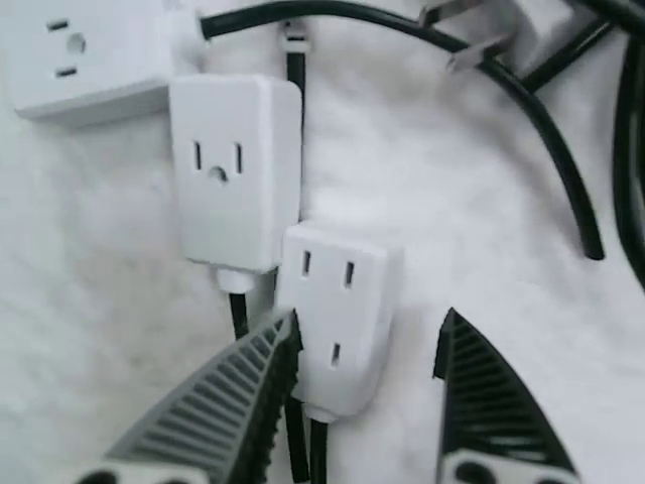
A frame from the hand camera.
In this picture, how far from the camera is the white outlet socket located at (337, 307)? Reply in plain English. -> Close to 12.0 cm.
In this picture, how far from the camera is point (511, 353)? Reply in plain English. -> Close to 12.9 cm.
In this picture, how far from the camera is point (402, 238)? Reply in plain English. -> Close to 12.9 cm.
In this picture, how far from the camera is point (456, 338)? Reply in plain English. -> Close to 11.2 cm.
